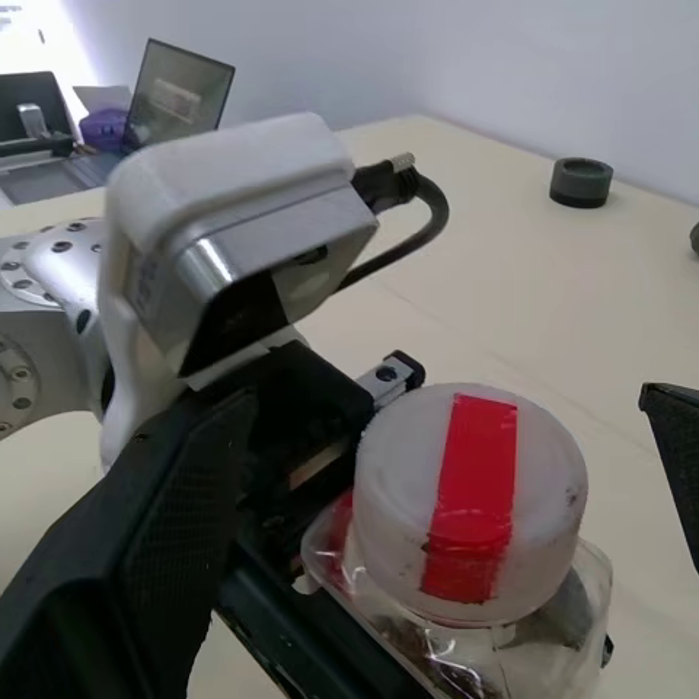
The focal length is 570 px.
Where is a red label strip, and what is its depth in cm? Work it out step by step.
Pixel: (472, 517)
Edge pixels: (437, 494), (511, 508)
Span in the image = √((511 - 437)² + (508 - 494)²) = 75 px
Actual span ≈ 1.1 cm
Distance from the camera = focal length × actual span / span in the image = 570 × 1.1 / 75 = 8.4 cm
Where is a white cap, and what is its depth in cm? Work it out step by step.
Pixel: (472, 484)
Edge pixels: (356, 482), (579, 527)
Span in the image = √((579 - 356)² + (527 - 482)²) = 227 px
Actual span ≈ 3.6 cm
Distance from the camera = focal length × actual span / span in the image = 570 × 3.6 / 227 = 9.0 cm
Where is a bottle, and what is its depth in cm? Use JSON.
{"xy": [452, 552], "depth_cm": 8.4}
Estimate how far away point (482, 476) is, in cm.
9.1
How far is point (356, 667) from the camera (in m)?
0.103
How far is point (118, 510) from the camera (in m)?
0.063
